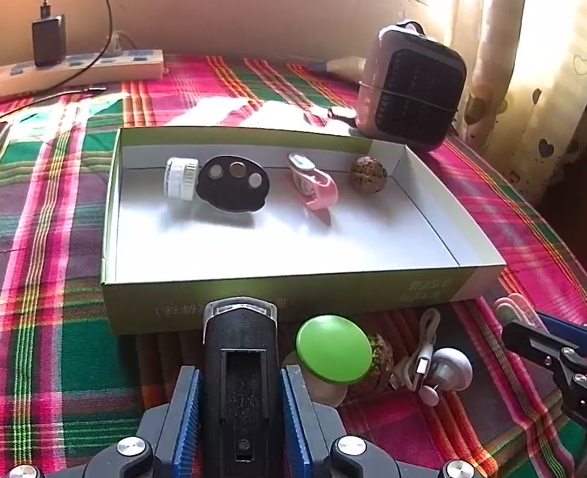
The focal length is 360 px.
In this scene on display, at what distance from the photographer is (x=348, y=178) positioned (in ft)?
1.01

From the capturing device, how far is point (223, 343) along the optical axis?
113 mm

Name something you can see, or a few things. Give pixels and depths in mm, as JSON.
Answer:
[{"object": "green-topped knob", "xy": [334, 350], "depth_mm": 142}, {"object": "white cap", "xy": [181, 177], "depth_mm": 213}, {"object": "charger", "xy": [49, 40], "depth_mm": 328}, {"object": "walnut", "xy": [369, 174], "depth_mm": 280}, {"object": "pink holder", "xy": [313, 183], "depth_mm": 247}, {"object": "black oval case", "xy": [234, 182], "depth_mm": 232}]

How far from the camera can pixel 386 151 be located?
31.1 cm

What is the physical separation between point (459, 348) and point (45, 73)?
1.659ft

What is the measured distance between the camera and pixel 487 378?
0.19 metres

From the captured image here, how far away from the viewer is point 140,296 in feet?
0.45

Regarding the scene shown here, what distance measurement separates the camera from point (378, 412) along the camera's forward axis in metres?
0.16

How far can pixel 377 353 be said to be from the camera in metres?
0.15

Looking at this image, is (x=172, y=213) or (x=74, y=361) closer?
(x=74, y=361)

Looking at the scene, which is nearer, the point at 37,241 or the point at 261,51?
the point at 37,241

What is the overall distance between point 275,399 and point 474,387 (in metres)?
0.14

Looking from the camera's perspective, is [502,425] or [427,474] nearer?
[427,474]

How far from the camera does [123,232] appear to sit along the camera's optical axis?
7.75 inches

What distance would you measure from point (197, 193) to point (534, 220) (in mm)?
411

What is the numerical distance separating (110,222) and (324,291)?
110 millimetres

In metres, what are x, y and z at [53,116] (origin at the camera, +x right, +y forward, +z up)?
(-0.235, 0.293, 0.134)

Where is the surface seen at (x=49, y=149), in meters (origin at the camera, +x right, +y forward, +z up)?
(-0.201, 0.249, 0.083)
